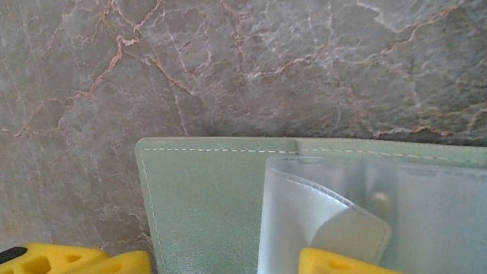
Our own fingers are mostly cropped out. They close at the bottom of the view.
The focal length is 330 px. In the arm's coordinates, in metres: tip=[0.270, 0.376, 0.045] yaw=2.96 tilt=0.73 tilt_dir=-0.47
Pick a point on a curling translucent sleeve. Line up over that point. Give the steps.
Curling translucent sleeve: at (319, 235)
Going straight down, the gripper lands at: (263, 233)
Error right in the picture ~ 0.018 m
Error up in the picture ~ 0.005 m
Picture right, in the arm's axes = (cos(yaw), sin(yaw)) = (cos(2.96), sin(2.96)) = (-0.984, 0.181)
Picture up, in the arm's axes = (-sin(yaw), cos(yaw)) = (-0.181, -0.984)
Move = error right * picture right + error up * picture up = 0.018 * (-0.984, 0.181) + 0.005 * (-0.181, -0.984) = (-0.019, -0.002) m
Goal = tip + move = (0.270, 0.376) + (-0.019, -0.002) = (0.251, 0.374) m
Distance to move = sqrt((-0.019)**2 + (-0.002)**2) = 0.019 m
Already lined up (within 0.02 m)? 0.019 < 0.02, so yes
